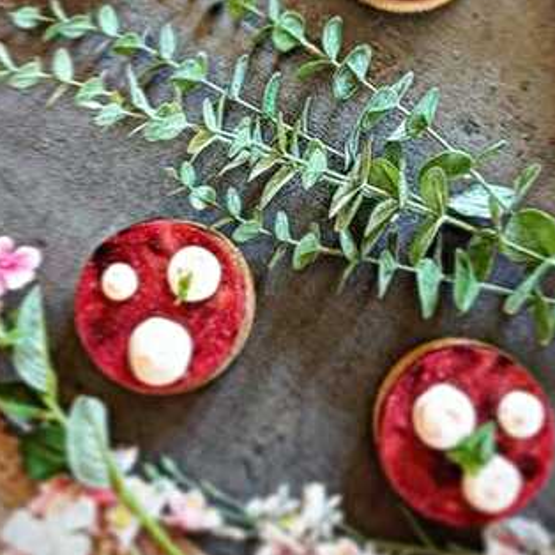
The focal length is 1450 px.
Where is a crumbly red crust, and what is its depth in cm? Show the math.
Location: (433, 465)
Edges: (428, 518), (486, 345)
Size in the image = √((486 − 428)² + (518 − 345)²) = 182 px
Actual size ≈ 7.3 cm
Depth = focal length × actual size / size in the image = 1450 × 7.3 / 182 = 58.2 cm
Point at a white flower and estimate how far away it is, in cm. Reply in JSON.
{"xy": [48, 539], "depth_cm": 58.1}
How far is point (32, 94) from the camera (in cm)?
64.9
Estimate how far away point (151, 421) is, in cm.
59.8
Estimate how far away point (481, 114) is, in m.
0.640
